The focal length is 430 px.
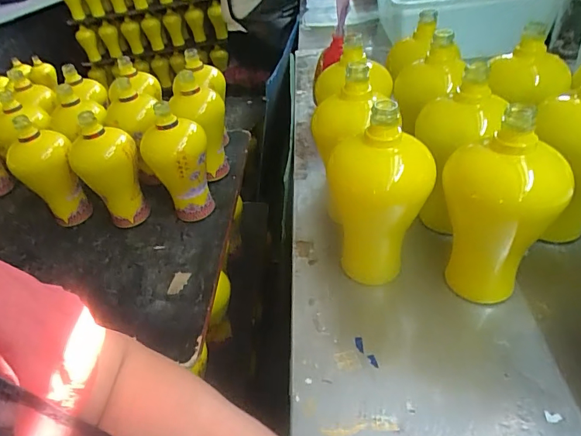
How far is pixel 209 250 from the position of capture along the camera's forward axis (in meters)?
0.69

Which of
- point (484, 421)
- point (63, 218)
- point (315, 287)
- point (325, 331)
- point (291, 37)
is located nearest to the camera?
point (484, 421)

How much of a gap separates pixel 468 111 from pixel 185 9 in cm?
144.4

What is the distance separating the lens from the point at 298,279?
52.8cm

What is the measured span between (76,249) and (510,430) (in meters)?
0.66

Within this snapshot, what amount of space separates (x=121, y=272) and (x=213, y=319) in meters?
0.17

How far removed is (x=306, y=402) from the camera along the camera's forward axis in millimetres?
407

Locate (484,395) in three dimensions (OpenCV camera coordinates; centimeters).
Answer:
(17.7, 16.2, 40.7)

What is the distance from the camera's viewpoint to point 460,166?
0.42m

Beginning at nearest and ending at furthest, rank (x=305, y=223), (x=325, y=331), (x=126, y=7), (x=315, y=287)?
(x=325, y=331), (x=315, y=287), (x=305, y=223), (x=126, y=7)

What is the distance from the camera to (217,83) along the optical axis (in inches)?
31.84

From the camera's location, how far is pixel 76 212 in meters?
0.75

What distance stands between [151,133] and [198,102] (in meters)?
0.13

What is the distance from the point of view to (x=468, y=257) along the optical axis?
0.46 m

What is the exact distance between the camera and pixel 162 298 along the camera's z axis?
0.62 meters

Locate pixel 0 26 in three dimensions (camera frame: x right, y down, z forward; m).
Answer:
(-1.259, -0.832, 1.775)

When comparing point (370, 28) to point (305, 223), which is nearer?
point (305, 223)

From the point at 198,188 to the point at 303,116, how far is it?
272 mm

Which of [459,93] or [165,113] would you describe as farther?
[165,113]

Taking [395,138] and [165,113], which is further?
[165,113]

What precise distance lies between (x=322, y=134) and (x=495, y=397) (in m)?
0.33

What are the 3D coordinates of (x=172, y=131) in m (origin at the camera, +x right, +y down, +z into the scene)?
(-0.182, -0.132, 0.646)

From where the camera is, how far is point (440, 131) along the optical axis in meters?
0.50
